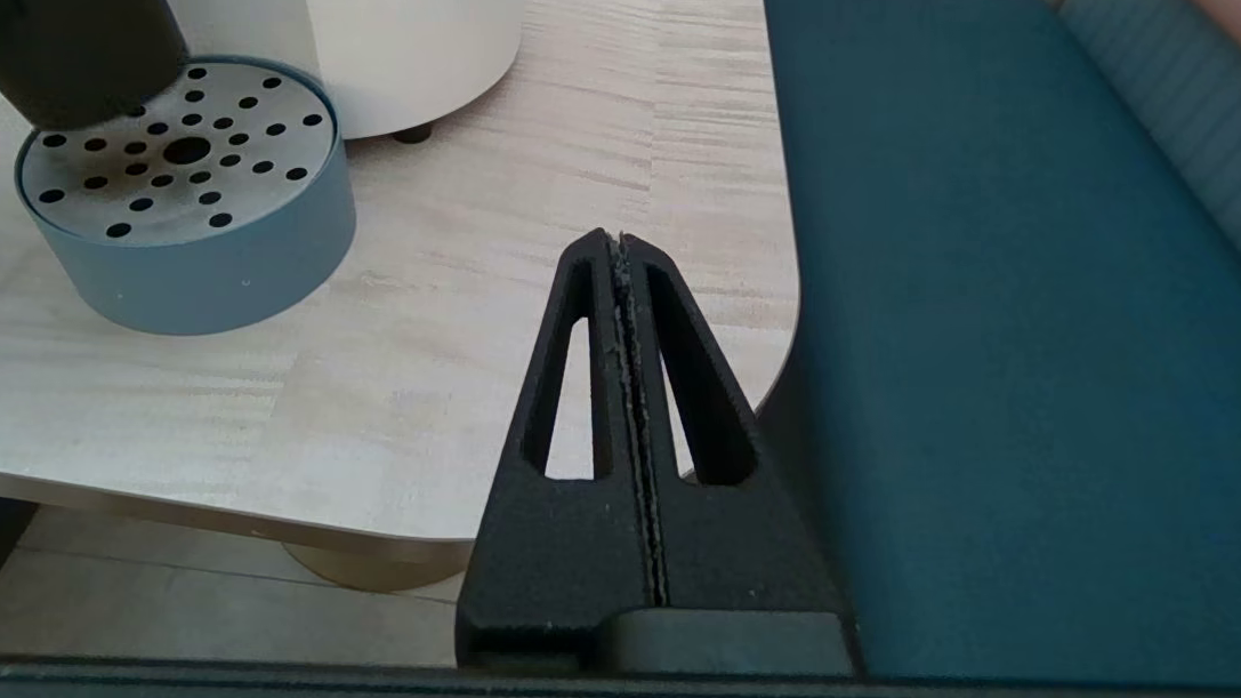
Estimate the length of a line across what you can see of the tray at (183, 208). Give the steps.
Physical size ≈ 11.4 cm
Endpoints: (63, 266), (342, 134)
Size in pixels = √((342 − 63)² + (266 − 134)²) = 309 px
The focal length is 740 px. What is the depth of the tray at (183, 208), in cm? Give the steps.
Distance from the camera = focal length × physical size / size in pixels = 740 × 11.4 / 309 = 27.3 cm
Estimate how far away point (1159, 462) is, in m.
0.542
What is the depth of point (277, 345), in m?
0.288
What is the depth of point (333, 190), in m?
0.300
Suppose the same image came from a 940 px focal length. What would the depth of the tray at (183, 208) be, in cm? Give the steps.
Distance from the camera = focal length × physical size / size in pixels = 940 × 11.4 / 309 = 34.7 cm
